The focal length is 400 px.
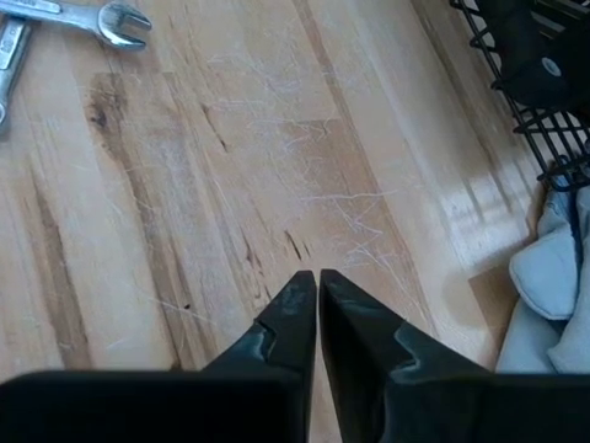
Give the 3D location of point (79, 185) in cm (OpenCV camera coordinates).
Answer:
(-8.1, -1.4, 14.5)

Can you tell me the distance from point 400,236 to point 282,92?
0.327 ft

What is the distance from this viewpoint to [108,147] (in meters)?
0.155

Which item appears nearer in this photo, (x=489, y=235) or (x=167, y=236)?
(x=167, y=236)

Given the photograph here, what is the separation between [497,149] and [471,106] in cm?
3.7

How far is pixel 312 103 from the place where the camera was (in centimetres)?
21.8

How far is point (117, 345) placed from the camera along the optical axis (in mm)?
135

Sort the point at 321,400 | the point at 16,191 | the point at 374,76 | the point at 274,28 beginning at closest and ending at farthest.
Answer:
the point at 16,191 < the point at 321,400 < the point at 274,28 < the point at 374,76

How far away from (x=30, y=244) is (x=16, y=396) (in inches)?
4.68

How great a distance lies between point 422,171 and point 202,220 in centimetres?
14.4

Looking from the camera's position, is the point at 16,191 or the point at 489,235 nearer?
the point at 16,191

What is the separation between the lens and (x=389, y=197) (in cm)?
22.3

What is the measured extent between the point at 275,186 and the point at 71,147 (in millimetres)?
87

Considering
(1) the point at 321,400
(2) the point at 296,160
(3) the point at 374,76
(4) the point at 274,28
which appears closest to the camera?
(1) the point at 321,400

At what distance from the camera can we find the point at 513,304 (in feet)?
0.801

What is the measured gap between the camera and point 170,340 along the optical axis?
144mm

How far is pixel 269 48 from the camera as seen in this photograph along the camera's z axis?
217 millimetres

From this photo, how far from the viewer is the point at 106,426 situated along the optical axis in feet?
0.114

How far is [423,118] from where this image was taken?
263 millimetres

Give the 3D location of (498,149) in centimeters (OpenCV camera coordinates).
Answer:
(14.8, -5.3, 29.4)

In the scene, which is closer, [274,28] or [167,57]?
[167,57]

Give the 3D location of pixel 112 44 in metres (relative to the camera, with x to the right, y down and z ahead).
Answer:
(-0.078, -0.075, 0.164)

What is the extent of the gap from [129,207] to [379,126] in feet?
0.501
